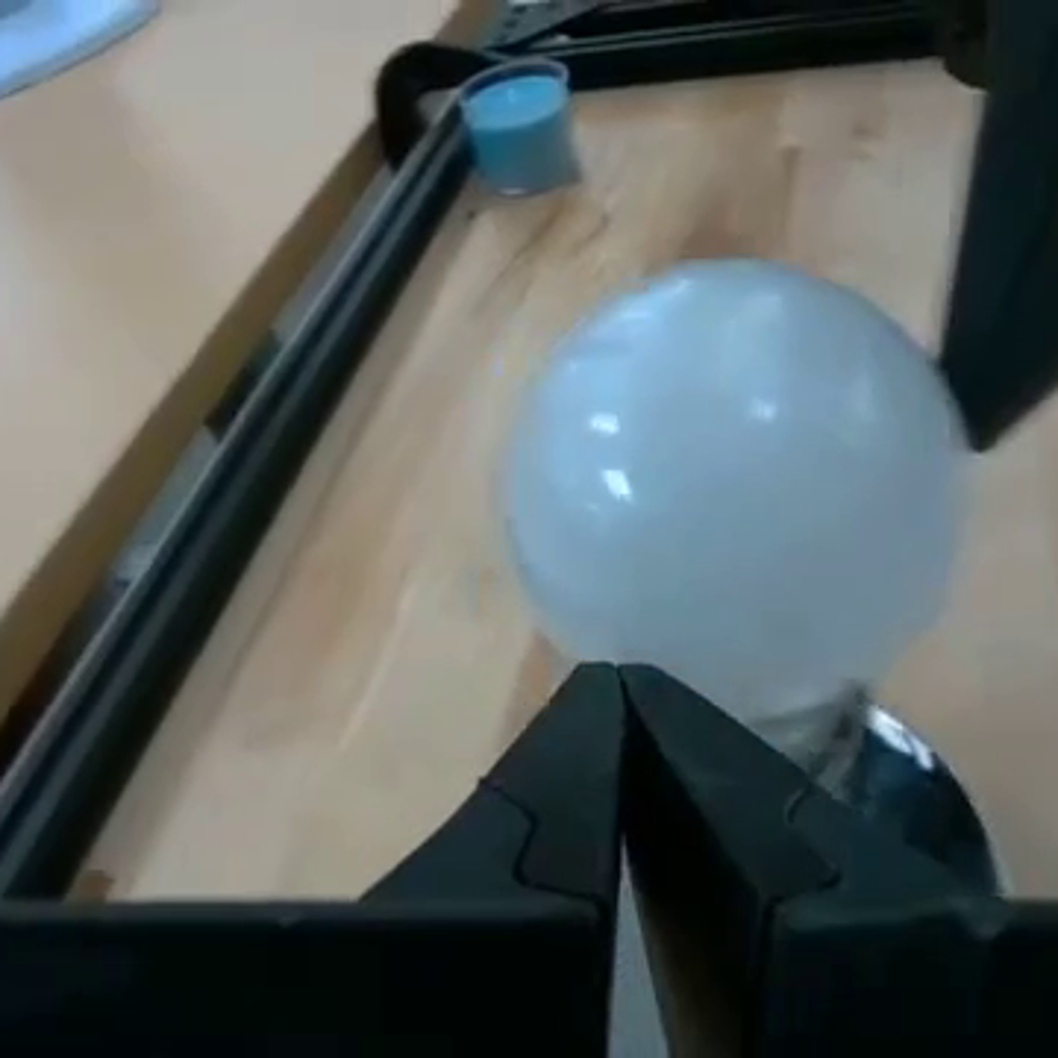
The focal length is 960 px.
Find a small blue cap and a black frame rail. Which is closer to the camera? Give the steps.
Small blue cap: pixel (524, 124), depth ≈ 42.5 cm
Black frame rail: pixel (221, 504), depth ≈ 31.4 cm
Comparison: 31.4 < 42.5
Closer: black frame rail
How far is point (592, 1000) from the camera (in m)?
0.035
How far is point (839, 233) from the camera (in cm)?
37.5
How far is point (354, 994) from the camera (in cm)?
3.5
